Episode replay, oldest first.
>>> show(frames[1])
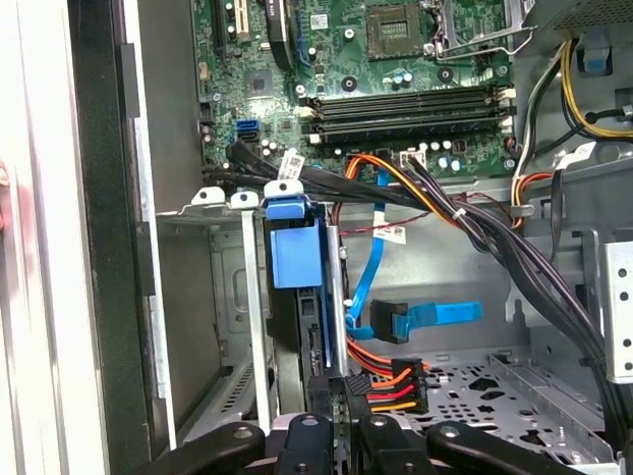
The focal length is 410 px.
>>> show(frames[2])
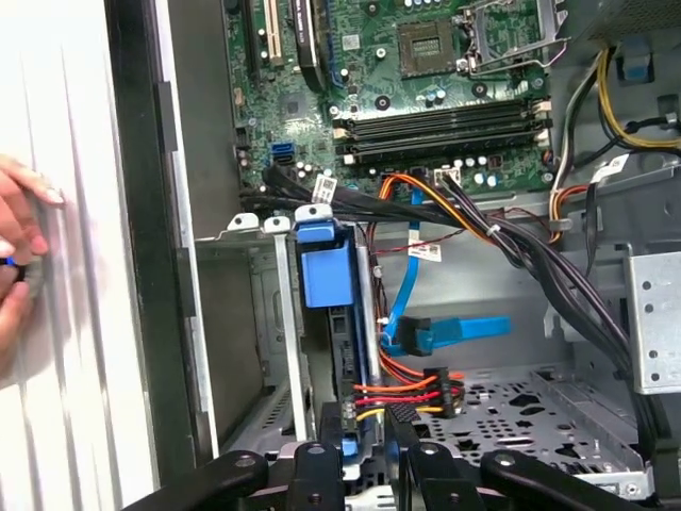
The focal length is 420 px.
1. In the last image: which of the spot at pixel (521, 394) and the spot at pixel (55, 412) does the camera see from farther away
the spot at pixel (55, 412)
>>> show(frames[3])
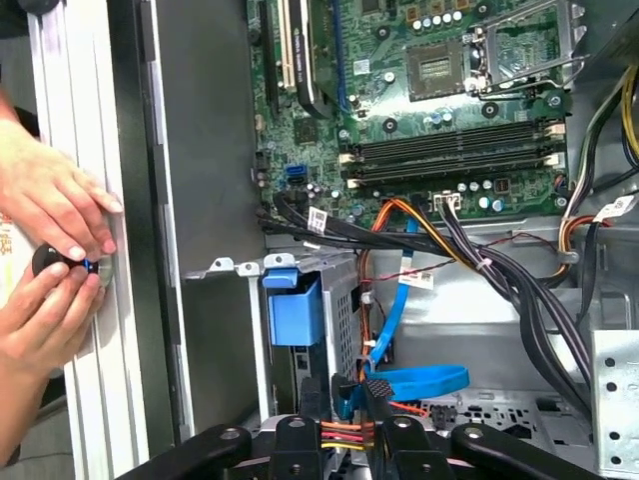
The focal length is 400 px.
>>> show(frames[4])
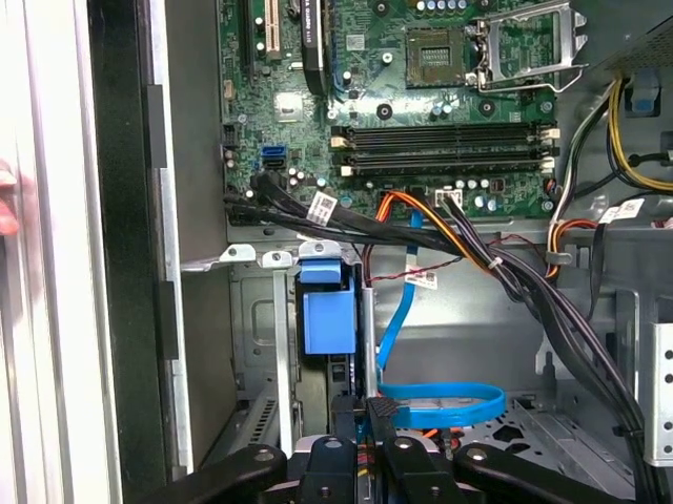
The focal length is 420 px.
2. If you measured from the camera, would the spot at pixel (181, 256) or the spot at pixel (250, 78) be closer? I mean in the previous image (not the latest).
the spot at pixel (181, 256)
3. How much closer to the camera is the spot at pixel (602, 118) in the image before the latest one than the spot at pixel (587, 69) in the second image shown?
5.5cm
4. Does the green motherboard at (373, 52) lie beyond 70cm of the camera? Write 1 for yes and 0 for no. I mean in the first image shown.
0
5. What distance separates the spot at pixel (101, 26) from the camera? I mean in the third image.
43.1cm
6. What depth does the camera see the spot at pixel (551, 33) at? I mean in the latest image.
29.1cm
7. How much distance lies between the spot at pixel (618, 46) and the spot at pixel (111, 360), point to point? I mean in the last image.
31.5cm
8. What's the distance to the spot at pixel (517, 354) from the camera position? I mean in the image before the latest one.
31.4cm
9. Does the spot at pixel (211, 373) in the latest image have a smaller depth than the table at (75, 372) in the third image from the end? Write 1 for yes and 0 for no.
1
